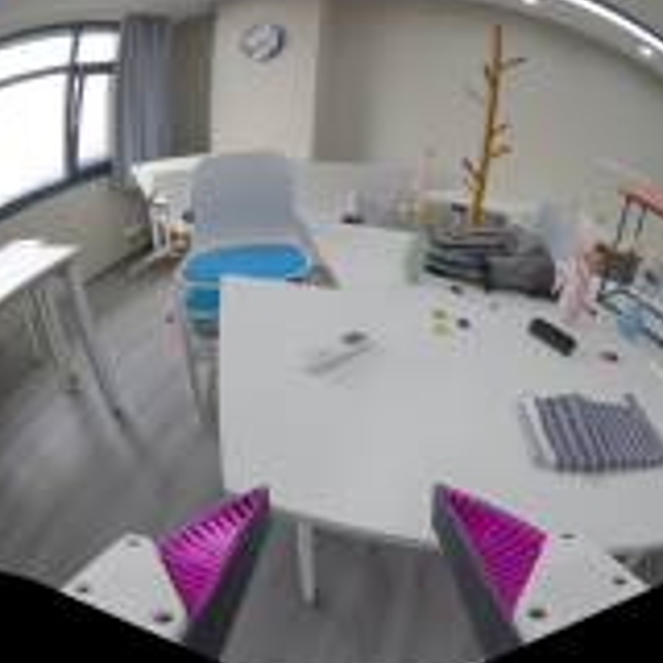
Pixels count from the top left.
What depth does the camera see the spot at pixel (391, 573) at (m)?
roughly 1.019m
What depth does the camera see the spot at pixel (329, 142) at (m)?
roughly 2.908m
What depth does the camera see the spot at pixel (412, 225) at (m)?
roughly 3.102m
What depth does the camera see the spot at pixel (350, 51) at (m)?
roughly 2.384m
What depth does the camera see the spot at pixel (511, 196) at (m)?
roughly 2.652m
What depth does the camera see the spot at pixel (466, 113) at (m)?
roughly 2.403m
